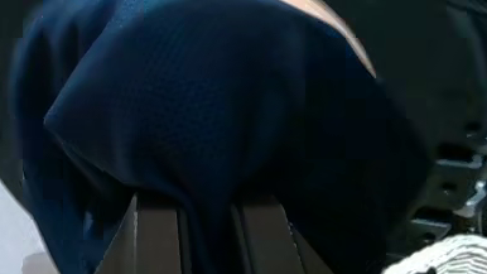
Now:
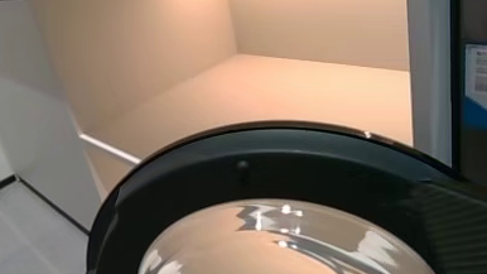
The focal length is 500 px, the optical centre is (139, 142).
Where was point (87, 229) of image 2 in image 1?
hidden
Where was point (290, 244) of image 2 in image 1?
hidden
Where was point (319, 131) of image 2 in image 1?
out of view
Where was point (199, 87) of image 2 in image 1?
out of view
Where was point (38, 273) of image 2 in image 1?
out of view
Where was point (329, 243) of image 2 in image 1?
hidden
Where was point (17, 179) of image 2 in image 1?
out of view
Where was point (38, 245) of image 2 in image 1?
out of view
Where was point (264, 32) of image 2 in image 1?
out of view
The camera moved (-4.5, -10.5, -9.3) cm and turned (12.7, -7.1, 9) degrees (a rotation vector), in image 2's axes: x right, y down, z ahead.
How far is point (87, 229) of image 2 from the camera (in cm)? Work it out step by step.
Same point in image 1: hidden, so can't triangulate
Depth ≈ 140.2 cm
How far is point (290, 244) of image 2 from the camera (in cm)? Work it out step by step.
Same point in image 1: hidden, so can't triangulate
Depth ≈ 41.2 cm
